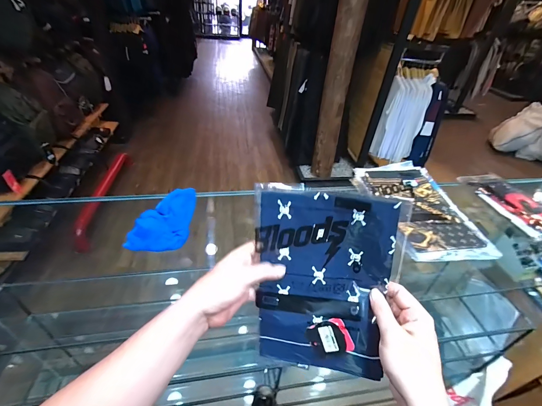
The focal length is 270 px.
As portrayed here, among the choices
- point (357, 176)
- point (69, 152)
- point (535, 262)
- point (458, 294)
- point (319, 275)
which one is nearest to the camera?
point (319, 275)

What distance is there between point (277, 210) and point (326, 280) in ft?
0.431

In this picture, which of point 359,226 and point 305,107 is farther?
point 305,107

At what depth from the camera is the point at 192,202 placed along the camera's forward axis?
28.31 inches

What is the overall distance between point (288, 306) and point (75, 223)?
7.433 ft

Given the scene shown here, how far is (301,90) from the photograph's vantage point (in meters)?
2.710

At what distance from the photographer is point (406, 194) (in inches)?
29.98

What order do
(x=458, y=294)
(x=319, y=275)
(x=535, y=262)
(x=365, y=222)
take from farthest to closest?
(x=458, y=294), (x=535, y=262), (x=319, y=275), (x=365, y=222)

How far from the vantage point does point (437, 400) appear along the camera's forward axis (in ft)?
1.009

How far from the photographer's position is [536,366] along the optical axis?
1118 millimetres

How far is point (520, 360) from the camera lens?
118.2 cm

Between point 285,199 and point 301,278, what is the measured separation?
4.98 inches

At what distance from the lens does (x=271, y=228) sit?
41.3 centimetres

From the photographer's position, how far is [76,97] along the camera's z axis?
2.239 m

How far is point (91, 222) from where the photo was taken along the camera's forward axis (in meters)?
2.153

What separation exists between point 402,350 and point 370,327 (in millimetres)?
70

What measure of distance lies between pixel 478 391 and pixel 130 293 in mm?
1888

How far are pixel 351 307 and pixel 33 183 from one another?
2.266 m

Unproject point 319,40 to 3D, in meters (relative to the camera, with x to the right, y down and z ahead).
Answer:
(0.442, -1.474, 2.446)

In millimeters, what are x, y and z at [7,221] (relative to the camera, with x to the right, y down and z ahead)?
(-1700, 121, 1745)

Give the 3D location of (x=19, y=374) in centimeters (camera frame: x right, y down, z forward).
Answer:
(-100.8, 68.9, 108.1)

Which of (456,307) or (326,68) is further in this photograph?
(326,68)

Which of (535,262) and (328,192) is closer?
(328,192)
